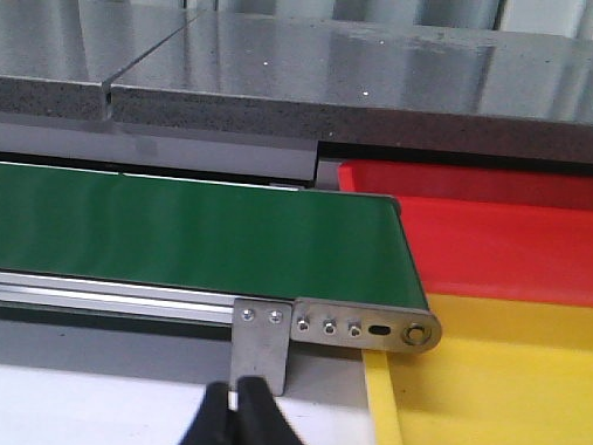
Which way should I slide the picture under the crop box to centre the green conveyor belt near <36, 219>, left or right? right
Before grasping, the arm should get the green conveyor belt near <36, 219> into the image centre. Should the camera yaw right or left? left
